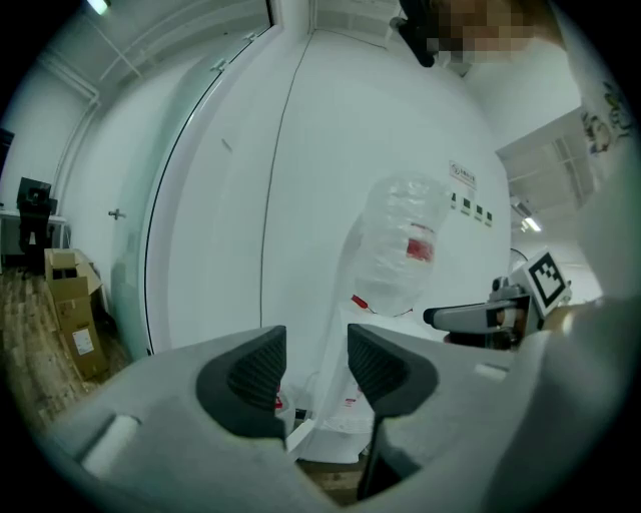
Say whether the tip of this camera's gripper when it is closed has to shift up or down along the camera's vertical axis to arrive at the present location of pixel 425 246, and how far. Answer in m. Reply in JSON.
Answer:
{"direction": "up", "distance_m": 0.074}

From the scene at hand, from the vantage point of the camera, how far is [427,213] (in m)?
0.38

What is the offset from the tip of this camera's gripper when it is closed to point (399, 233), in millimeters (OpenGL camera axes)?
(204, 109, -273)

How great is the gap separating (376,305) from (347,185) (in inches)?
19.43

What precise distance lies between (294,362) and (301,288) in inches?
14.79

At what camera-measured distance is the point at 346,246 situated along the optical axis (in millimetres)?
626

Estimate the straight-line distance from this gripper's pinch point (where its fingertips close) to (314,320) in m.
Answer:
0.57

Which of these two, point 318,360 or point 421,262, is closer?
point 421,262

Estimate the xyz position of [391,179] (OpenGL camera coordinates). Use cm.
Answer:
(21.4, 22.8, -41.3)

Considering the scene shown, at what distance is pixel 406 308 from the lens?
1.487ft

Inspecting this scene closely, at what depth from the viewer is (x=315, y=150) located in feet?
2.00

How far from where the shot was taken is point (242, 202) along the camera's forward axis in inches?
23.47

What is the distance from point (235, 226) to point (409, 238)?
650 mm

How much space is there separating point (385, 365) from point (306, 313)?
1.950 ft

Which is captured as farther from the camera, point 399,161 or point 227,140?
point 399,161

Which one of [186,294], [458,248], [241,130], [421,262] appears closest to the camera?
[421,262]

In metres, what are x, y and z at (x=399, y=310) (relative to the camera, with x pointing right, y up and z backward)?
(0.256, -0.184, -0.448)

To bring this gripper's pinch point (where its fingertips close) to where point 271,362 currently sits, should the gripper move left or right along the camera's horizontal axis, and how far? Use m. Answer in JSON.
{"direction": "left", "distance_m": 0.042}

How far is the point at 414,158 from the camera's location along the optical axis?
25.17 inches

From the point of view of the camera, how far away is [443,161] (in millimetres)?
652

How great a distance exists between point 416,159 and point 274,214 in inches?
30.15

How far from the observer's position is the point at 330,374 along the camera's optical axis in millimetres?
390

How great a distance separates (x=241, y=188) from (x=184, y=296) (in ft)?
1.69

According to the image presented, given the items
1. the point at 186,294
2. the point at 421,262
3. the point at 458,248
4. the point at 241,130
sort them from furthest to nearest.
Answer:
the point at 458,248 → the point at 241,130 → the point at 186,294 → the point at 421,262

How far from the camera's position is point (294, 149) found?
1.979 feet

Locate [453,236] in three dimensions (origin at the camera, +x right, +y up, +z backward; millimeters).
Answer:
(713, 93, -663)
